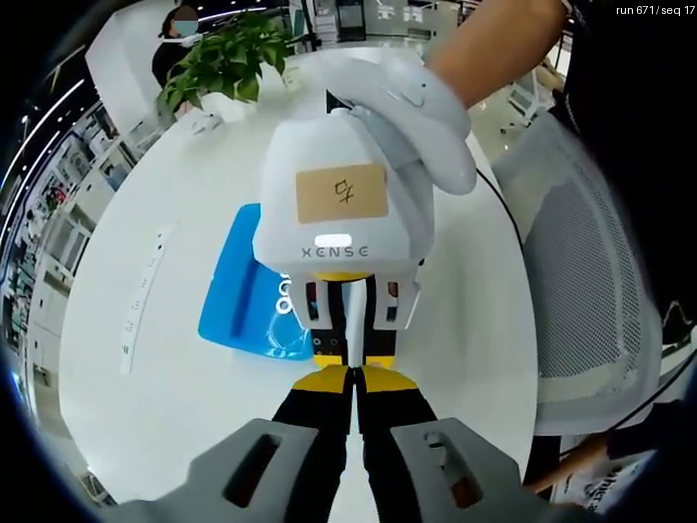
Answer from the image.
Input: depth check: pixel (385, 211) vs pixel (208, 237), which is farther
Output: pixel (208, 237)
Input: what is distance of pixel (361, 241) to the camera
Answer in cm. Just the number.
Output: 6.4
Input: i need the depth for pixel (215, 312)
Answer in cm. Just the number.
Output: 21.0
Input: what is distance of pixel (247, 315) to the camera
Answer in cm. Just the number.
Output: 24.4
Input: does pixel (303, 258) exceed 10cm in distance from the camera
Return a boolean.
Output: false
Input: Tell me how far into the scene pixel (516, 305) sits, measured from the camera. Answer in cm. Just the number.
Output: 22.7
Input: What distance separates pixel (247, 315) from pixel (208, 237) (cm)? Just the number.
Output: 15.9
